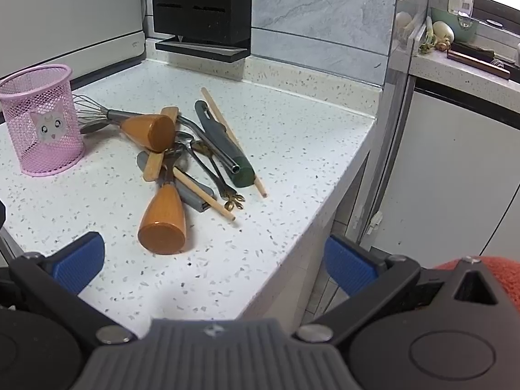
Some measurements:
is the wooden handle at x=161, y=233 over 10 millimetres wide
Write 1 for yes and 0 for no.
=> 1
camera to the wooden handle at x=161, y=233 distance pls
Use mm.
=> Estimated at 233 millimetres.
